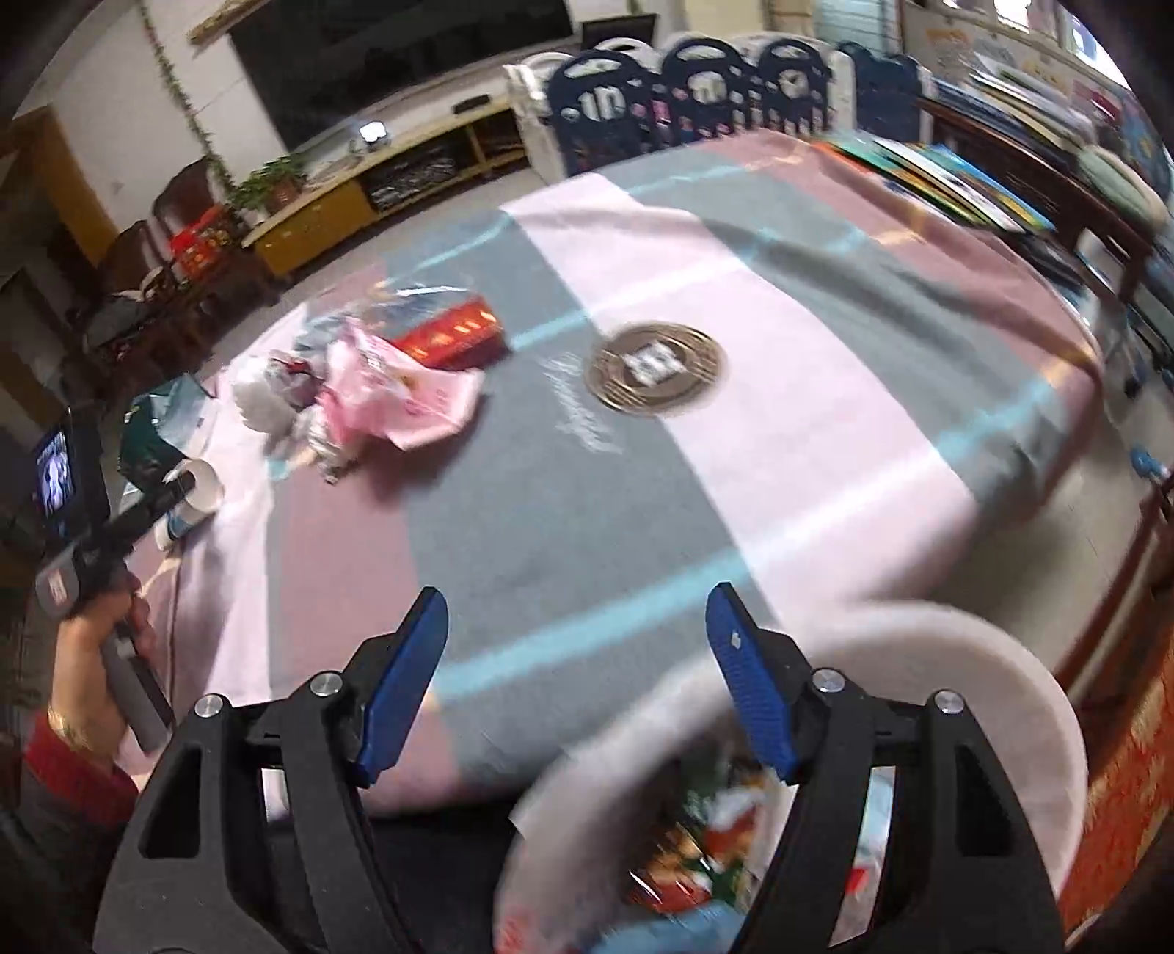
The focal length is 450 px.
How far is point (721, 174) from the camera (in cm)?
41.3
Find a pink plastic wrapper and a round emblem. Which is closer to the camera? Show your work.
Pink plastic wrapper: at (381, 392), depth ≈ 23.4 cm
Round emblem: at (650, 369), depth ≈ 26.8 cm
Compare the depths: 23.4 < 26.8
Answer: pink plastic wrapper
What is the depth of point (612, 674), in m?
0.179
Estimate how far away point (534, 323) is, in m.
0.321
